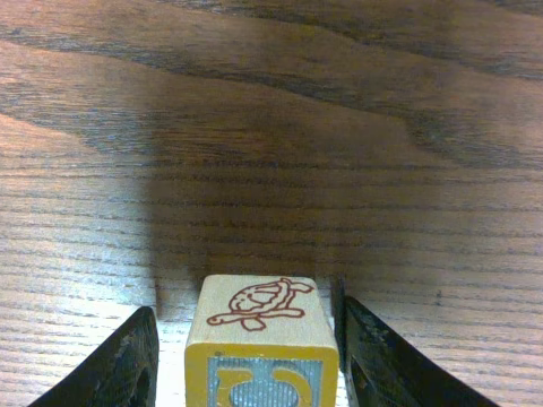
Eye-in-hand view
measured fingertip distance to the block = 1 inch.
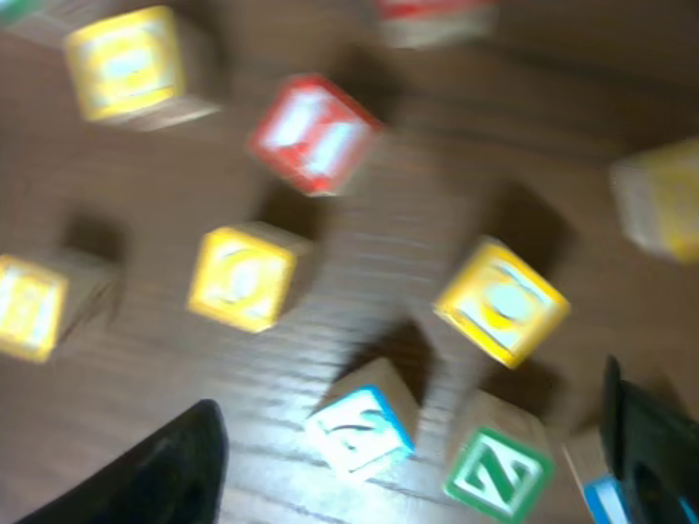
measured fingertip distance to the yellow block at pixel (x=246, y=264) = 4 inches.
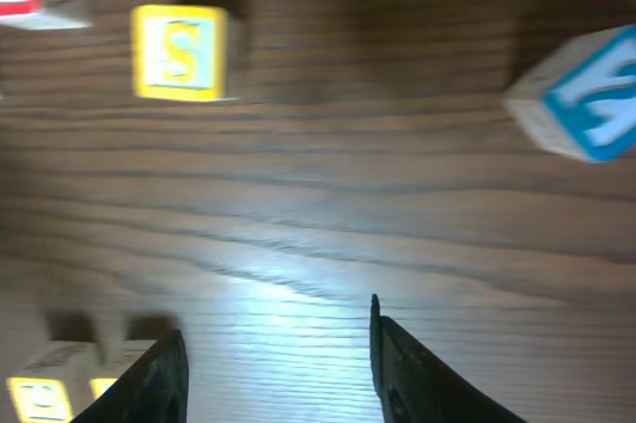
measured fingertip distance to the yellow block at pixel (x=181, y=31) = 4 inches.
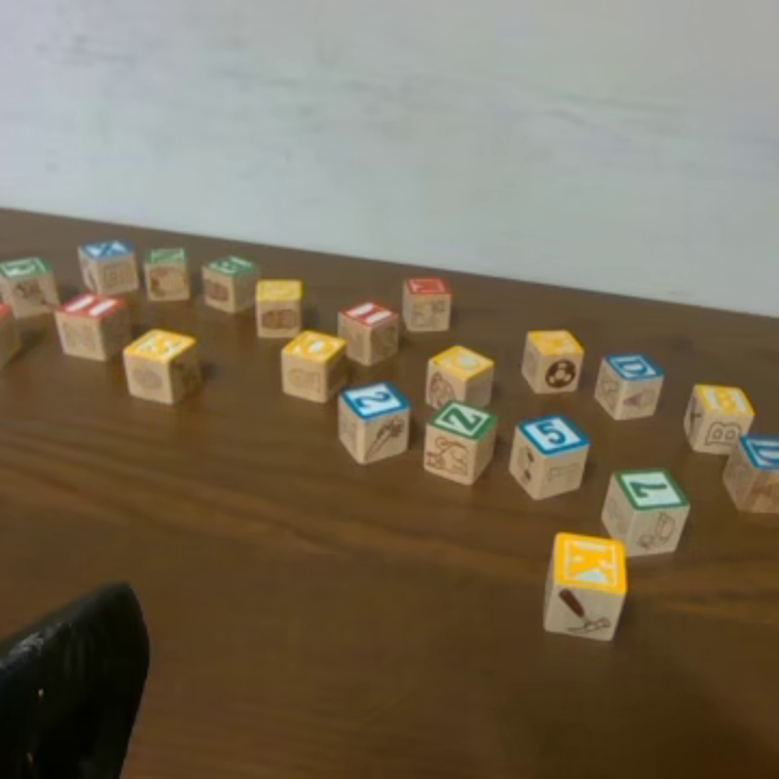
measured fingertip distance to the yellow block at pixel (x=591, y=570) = 8 inches.
